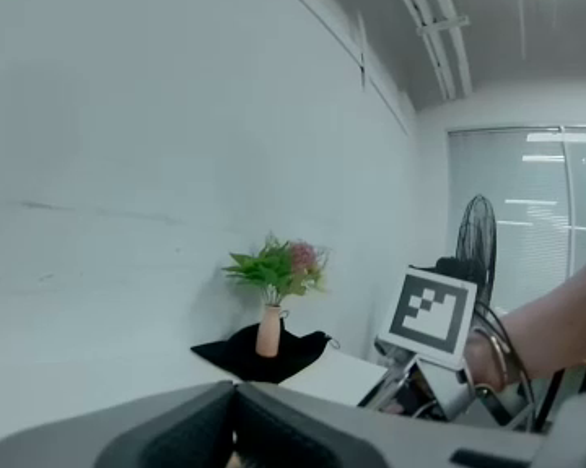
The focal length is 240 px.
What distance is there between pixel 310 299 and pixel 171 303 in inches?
22.76

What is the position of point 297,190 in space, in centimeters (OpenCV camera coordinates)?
(1.6, -15.1, 86.7)

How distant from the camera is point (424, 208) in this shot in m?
2.50

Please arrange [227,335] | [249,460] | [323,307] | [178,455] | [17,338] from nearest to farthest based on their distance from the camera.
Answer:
[178,455] < [249,460] < [17,338] < [227,335] < [323,307]

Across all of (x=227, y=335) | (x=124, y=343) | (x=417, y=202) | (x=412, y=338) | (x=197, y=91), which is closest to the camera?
(x=412, y=338)

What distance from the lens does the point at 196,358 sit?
0.49 meters

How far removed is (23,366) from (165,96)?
65.0 cm

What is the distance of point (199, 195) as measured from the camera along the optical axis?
56.2 centimetres

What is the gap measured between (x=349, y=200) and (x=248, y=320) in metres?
0.77

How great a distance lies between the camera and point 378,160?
1.52m

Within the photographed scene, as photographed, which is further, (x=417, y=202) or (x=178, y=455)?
(x=417, y=202)

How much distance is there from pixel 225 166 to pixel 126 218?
29.3cm

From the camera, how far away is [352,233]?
1232mm

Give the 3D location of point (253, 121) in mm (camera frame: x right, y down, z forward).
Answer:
(-109, -339, 701)

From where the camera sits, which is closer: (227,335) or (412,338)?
(412,338)

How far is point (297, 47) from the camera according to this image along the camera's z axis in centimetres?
88.9

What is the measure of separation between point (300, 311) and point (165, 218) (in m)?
0.61

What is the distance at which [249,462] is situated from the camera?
7.8 centimetres

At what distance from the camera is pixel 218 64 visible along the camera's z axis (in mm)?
602

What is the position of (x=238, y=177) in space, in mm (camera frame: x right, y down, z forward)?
(-146, -157, 659)

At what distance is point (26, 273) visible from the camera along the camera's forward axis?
0.892 ft

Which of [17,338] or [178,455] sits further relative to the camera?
[17,338]

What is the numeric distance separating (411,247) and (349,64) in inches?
64.45
